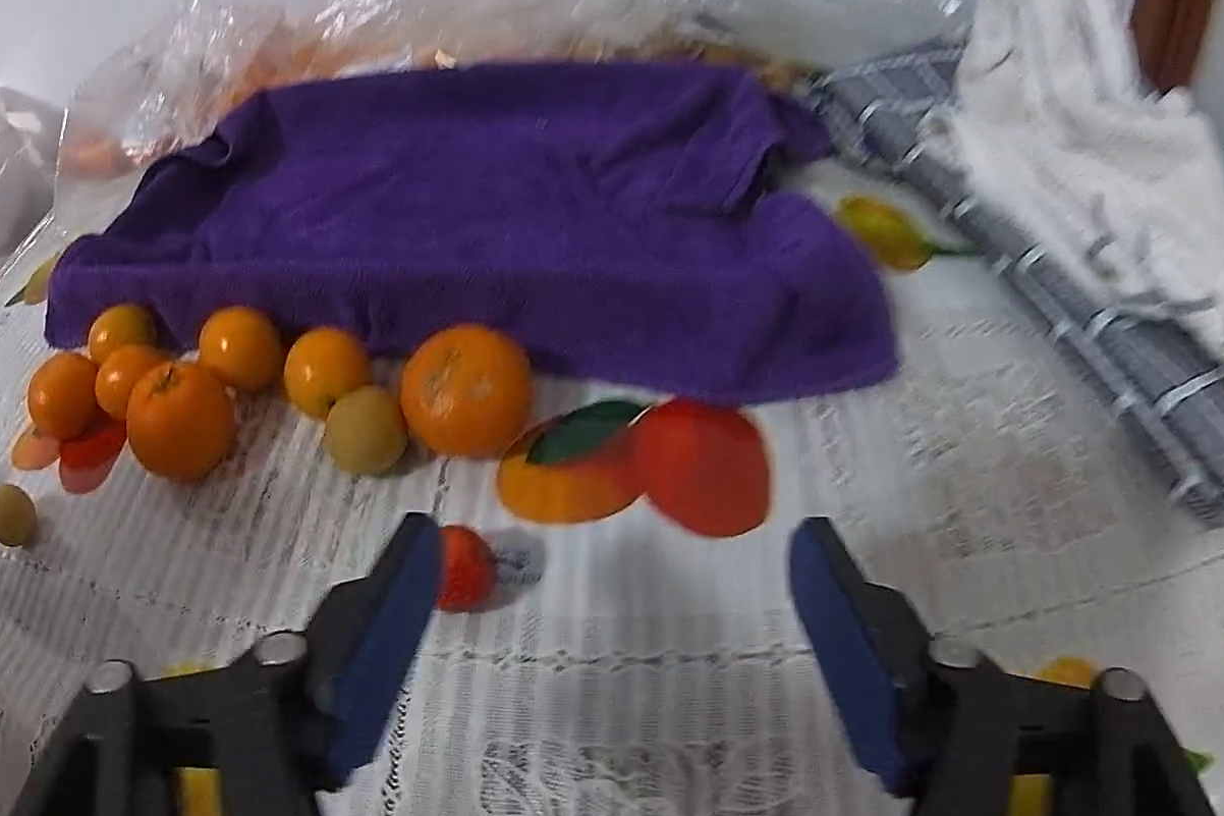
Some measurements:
Question: Using screen coordinates where y increases downward, is the dy needed to move a cursor from the oranges to the small red fruit at [466, 568] positive or negative?
Answer: positive

Question: If x were measured leftward from the right edge, which of the white towel at [1101, 161] and the image centre would have the higher x, the object or the centre?
Answer: the centre

Question: If a spotlight crossed the photo starting at the right edge, would it light the white towel at [1101, 161] before or after lighting the centre?
Answer: before

